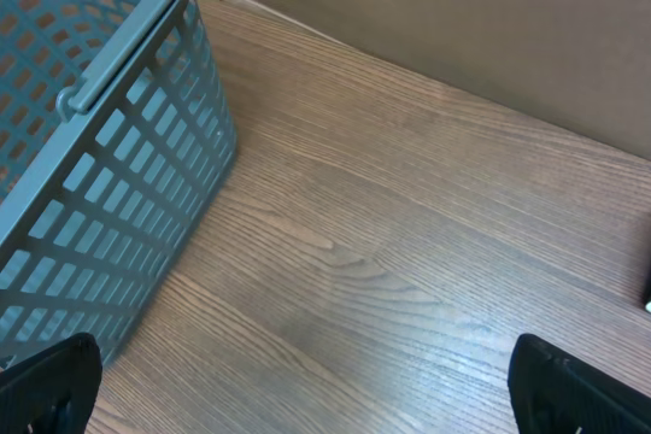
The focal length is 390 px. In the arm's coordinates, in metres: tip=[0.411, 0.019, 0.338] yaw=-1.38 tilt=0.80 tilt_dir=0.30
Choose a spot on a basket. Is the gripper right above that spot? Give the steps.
Basket: at (57, 181)
Going straight down, the gripper lands at: (329, 357)
Error right in the picture ≈ -0.152 m
Error up in the picture ≈ 0.097 m
Picture right, in the arm's axes = (cos(yaw), sin(yaw)) = (cos(-1.38), sin(-1.38)) = (0.190, -0.982)
Picture up, in the arm's axes = (-sin(yaw), cos(yaw)) = (0.982, 0.190)
Move = error right × picture right + error up × picture up = -0.152 × (0.190, -0.982) + 0.097 × (0.982, 0.190) = (0.066, 0.168) m
Goal = tip + move = (0.411, 0.019) + (0.066, 0.168) = (0.477, 0.187) m
Length of the move = √(0.066² + 0.168²) = 0.180 m
Lined up (within 0.02 m)? 0.180 ≥ 0.02, so no
